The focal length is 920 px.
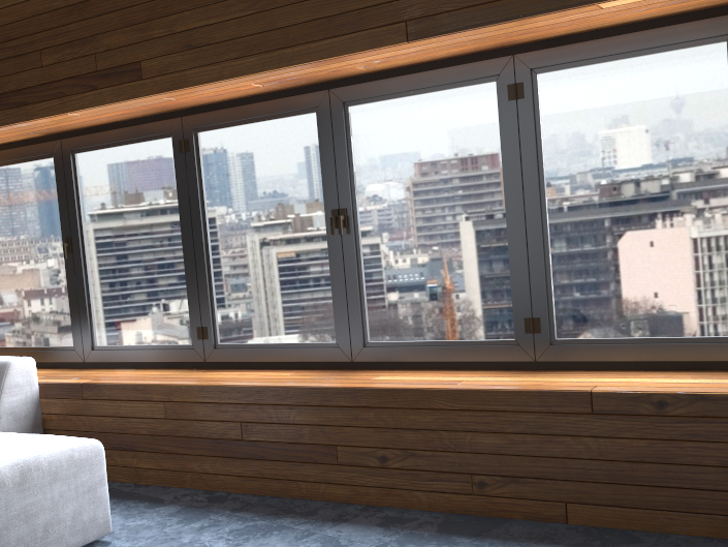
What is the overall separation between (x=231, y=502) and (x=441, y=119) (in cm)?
203

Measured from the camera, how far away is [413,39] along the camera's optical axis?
3746 millimetres

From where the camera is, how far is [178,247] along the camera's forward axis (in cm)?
511

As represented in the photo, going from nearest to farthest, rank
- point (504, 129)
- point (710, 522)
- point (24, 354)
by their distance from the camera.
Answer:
1. point (710, 522)
2. point (504, 129)
3. point (24, 354)

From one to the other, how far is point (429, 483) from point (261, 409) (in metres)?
0.91

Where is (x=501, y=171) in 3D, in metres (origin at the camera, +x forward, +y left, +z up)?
(4.10, -0.61, 0.45)

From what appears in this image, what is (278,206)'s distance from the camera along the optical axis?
4.74m

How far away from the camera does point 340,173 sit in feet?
14.8

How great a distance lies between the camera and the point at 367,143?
4.44 meters

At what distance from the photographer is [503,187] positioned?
410 centimetres

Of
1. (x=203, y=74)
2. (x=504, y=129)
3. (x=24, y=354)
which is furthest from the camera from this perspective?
(x=24, y=354)

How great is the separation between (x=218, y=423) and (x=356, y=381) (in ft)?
2.50

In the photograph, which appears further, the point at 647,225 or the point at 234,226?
the point at 234,226

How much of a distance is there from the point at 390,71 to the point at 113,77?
1413 millimetres

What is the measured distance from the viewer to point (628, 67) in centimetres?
378

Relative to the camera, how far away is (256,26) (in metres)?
4.14

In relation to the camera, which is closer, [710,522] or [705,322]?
[710,522]

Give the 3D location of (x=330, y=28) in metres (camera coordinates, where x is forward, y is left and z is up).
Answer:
(3.94, 0.14, 1.04)

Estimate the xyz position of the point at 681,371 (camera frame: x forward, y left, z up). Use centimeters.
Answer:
(373, -129, -40)

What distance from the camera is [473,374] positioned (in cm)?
409

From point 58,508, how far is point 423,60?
2.47 m

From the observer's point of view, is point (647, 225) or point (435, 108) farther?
point (435, 108)

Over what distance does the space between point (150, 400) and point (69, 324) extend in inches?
48.6
